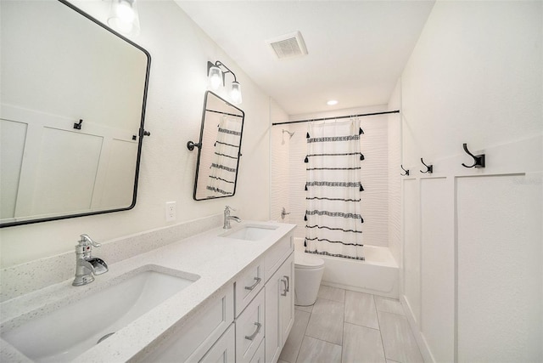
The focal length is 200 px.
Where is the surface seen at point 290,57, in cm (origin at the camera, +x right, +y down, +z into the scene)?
(17, -108, 176)

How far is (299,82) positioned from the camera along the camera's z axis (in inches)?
86.7

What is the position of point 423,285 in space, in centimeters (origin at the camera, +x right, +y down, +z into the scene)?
(106, 72, 141)

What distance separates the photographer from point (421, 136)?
151cm

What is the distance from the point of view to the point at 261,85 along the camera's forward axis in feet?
7.50

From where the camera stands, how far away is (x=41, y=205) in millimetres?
716

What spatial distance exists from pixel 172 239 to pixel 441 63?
1858 mm

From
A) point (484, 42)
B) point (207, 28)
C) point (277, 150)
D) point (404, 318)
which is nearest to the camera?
point (484, 42)

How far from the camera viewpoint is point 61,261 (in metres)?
0.73

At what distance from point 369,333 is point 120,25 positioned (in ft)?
8.29

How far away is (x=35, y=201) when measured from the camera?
70 cm

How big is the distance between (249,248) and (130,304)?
0.54m

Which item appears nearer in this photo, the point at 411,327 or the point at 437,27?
the point at 437,27

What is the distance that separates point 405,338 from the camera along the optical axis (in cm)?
160

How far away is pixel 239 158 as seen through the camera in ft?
6.28

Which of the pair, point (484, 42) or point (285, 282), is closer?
point (484, 42)

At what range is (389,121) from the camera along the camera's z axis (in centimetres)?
277

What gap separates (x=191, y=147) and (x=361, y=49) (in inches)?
61.9

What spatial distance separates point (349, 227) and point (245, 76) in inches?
78.2

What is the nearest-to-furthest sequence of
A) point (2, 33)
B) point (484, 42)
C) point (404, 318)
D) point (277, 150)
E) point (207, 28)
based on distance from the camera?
point (2, 33)
point (484, 42)
point (207, 28)
point (404, 318)
point (277, 150)

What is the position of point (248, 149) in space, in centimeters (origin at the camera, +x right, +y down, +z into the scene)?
(-24, -33, 209)

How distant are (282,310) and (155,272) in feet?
3.09

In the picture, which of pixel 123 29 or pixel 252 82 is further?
pixel 252 82
